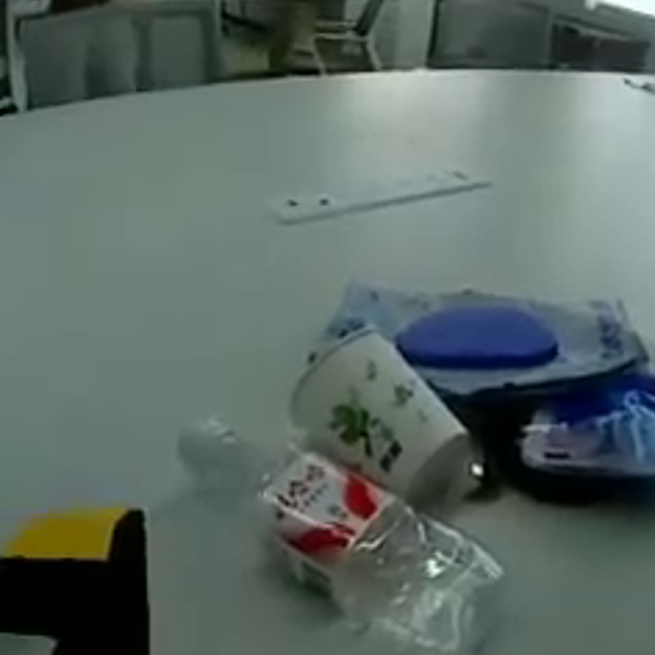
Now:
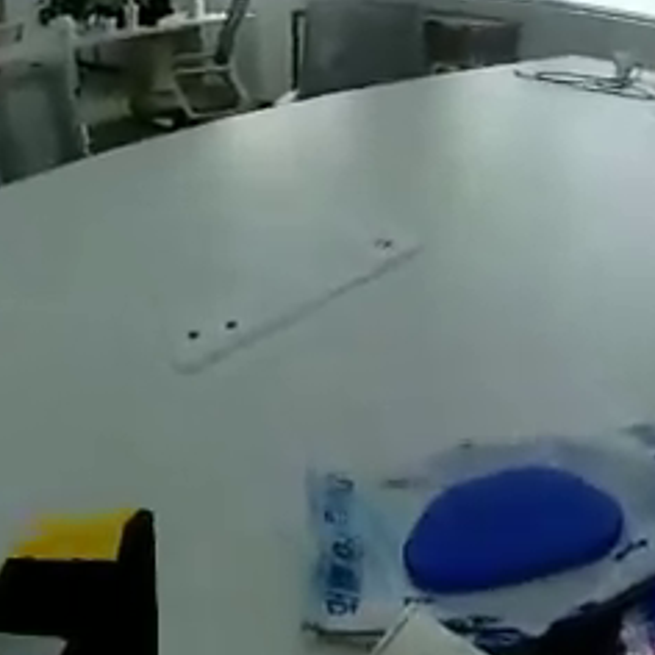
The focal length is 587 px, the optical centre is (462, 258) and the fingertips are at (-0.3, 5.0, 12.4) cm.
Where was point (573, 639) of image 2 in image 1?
[490, 410]
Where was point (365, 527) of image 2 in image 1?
[375, 319]
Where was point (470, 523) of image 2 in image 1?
[448, 327]
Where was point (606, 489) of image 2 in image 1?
[551, 328]
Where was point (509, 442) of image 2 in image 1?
[496, 295]
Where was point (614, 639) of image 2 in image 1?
[522, 428]
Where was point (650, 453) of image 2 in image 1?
[594, 314]
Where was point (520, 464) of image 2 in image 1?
[497, 305]
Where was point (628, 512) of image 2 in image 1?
[562, 343]
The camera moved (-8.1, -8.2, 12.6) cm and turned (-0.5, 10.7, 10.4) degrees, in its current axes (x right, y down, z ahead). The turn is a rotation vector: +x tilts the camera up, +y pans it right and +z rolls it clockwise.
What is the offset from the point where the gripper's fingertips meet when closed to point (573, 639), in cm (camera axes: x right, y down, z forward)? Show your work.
Same point in image 1: (490, 410)
Lens distortion: too large to triangulate
Depth by eye ≈ 23.4 cm
Right of the camera ≈ 5.3 cm
Down from the camera ≈ 18.2 cm
From the fingertips = (right, down, depth) - fingertips = (5.3, 18.2, 23.4) - (-0.3, 5.0, 12.4) = (5.6, 13.2, 11.0) cm
Between the fingers? no
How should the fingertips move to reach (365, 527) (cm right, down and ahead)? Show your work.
Same point in image 1: (375, 319)
Lens distortion: too large to triangulate
Depth by eye ≈ 28.1 cm
Right of the camera ≈ -5.1 cm
Down from the camera ≈ 14.1 cm
From the fingertips = (right, down, depth) - fingertips = (-5.1, 14.1, 28.1) - (-0.3, 5.0, 12.4) = (-4.8, 9.1, 15.7) cm
Between the fingers? no
